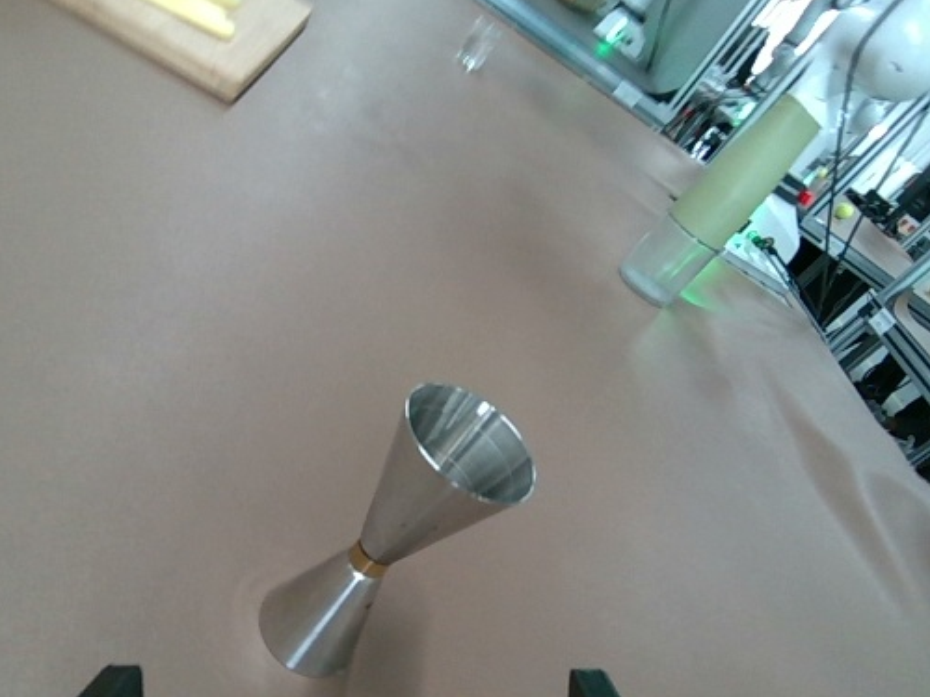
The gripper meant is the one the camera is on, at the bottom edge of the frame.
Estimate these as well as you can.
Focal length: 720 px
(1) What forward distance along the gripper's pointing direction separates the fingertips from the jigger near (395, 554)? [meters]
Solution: Around 0.077 m to go.
